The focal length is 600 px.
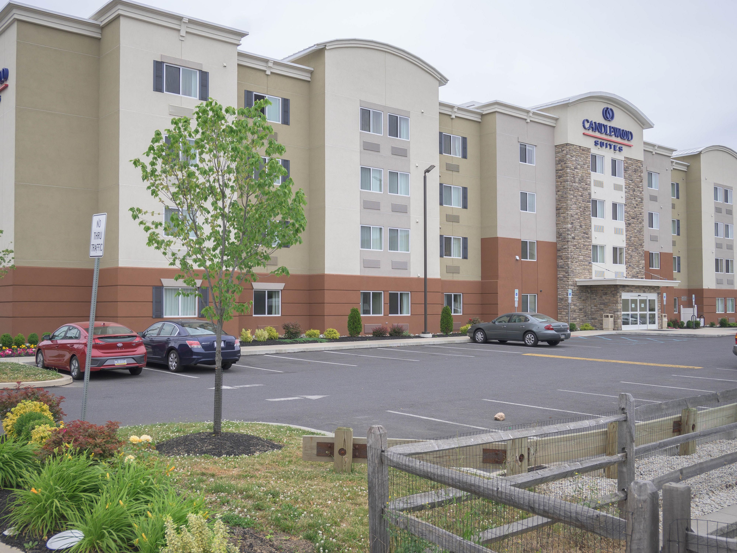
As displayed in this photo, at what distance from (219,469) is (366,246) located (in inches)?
1030

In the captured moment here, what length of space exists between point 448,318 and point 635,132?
23.8 metres

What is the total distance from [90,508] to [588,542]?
3.97 metres

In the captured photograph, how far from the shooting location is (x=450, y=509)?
4.25m

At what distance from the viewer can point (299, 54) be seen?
106 feet

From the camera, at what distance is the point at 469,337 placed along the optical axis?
102ft

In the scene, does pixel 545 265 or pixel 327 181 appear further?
pixel 545 265

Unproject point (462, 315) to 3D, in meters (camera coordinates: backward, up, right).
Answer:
(-38.16, -2.47, 5.92)

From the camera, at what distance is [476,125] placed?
129 feet

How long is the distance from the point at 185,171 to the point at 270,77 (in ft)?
77.1

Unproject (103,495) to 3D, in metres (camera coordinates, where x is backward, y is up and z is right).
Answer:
(-4.57, -1.66, -2.00)

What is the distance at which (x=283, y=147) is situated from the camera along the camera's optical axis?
9.00 metres

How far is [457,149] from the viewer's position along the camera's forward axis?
38000 millimetres

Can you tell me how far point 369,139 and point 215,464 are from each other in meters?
27.4

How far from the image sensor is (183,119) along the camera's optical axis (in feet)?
28.2

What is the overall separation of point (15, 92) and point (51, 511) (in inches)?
971

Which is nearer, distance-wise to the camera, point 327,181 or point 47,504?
point 47,504

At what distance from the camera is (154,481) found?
198 inches

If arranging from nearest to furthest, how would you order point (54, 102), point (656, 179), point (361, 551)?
point (361, 551)
point (54, 102)
point (656, 179)

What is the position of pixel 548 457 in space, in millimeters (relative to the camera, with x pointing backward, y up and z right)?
(-6062, -1812, 1807)

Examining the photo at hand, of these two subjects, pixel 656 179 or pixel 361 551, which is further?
pixel 656 179

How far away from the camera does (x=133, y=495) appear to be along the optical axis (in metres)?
4.82

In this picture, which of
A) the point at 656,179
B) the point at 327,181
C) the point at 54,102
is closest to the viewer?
the point at 54,102
